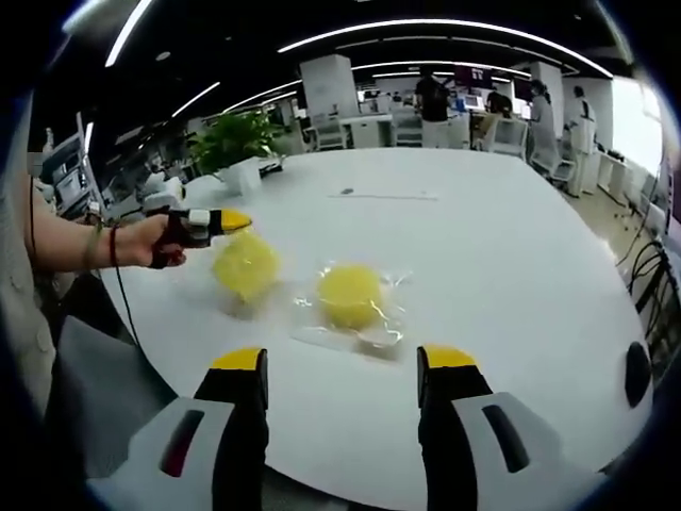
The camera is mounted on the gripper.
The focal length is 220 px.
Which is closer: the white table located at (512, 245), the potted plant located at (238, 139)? The white table is in front.
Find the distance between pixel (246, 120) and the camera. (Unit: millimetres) Looks like 669 millimetres.
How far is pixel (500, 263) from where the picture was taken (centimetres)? It's roughly 29.9 centimetres from the lens.
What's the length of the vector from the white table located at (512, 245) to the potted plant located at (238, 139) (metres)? Around 0.854 metres.
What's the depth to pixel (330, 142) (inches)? I'd estimate 123.7 inches.
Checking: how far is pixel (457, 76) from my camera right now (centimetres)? 210.5 centimetres, roughly.
